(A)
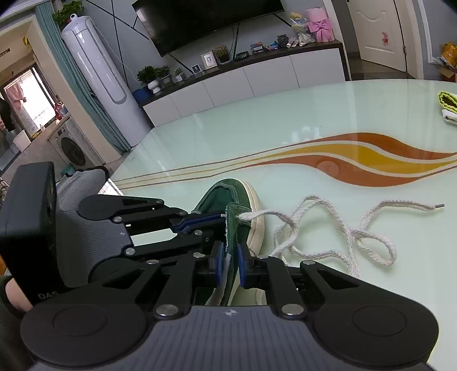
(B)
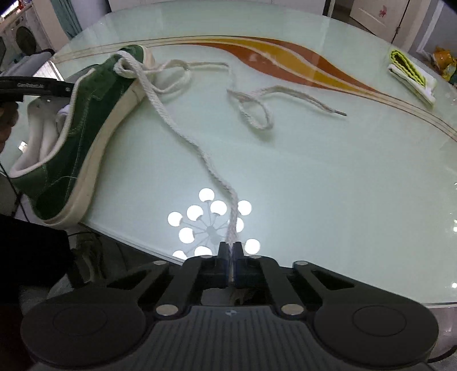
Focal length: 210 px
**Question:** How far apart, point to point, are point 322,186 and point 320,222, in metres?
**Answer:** 0.05 m

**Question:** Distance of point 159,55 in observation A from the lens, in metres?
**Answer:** 1.90 m

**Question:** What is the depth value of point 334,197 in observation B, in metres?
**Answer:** 0.24 m

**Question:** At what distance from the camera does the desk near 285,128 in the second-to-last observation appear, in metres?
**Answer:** 0.54 m

